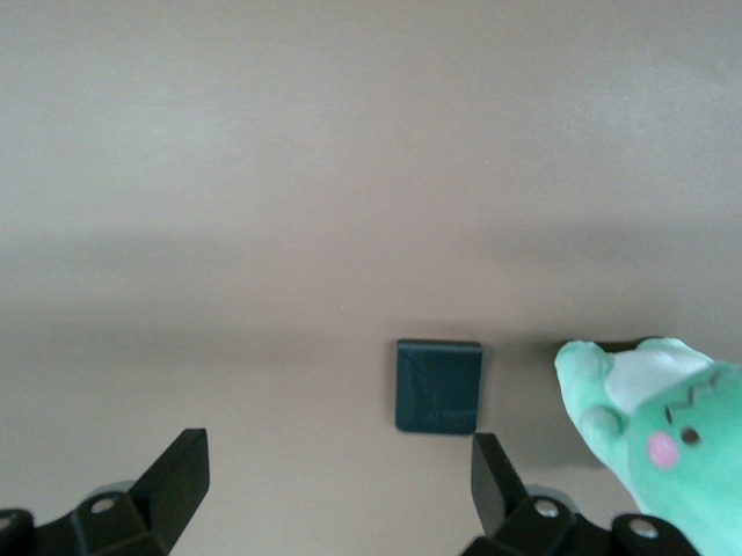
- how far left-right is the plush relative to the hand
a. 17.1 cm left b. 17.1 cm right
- b. 17.1 cm right
